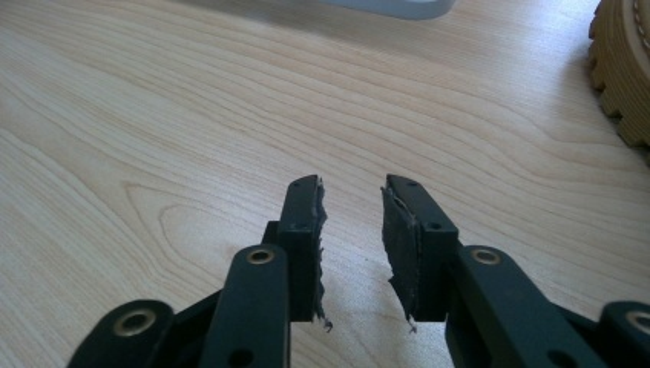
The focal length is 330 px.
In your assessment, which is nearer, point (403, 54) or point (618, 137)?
point (618, 137)

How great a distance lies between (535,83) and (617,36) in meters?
0.036

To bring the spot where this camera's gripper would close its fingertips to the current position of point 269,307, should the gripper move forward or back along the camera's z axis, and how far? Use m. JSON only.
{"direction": "back", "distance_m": 0.056}

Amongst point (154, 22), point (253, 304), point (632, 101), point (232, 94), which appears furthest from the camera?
point (154, 22)

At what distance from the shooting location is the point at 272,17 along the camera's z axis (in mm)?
244

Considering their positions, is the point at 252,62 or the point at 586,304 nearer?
the point at 586,304

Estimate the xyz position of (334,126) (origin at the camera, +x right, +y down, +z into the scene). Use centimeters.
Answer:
(0.6, -3.1, 17.7)

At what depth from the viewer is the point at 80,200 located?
0.168 meters

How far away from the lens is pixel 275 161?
16.8 cm

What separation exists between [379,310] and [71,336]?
12.1 centimetres

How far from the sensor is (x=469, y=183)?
149 mm

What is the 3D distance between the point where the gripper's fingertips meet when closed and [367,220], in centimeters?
3.4

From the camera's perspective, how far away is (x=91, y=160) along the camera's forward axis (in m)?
0.183

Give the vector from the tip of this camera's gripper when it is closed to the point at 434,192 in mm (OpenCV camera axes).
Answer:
(41, -5, 36)

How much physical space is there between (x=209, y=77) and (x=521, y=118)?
0.598 ft

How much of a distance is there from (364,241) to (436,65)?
121 mm

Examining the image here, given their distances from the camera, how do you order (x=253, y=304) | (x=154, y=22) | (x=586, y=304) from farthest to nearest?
(x=154, y=22), (x=586, y=304), (x=253, y=304)

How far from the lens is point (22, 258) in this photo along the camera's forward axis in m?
0.153

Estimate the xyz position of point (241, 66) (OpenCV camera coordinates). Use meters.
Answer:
(-0.053, -0.076, 0.215)

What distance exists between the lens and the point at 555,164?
150 mm

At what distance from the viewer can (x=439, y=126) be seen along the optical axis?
16.9cm

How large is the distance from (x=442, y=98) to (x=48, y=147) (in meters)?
0.226

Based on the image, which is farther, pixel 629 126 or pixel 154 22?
pixel 154 22

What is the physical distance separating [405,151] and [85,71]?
0.228m

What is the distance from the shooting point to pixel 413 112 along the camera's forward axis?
17.7 cm

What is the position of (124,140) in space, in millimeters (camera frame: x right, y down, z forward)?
(-113, -25, 188)

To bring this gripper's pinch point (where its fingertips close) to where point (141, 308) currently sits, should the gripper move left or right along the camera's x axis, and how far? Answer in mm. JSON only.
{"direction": "left", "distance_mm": 41}
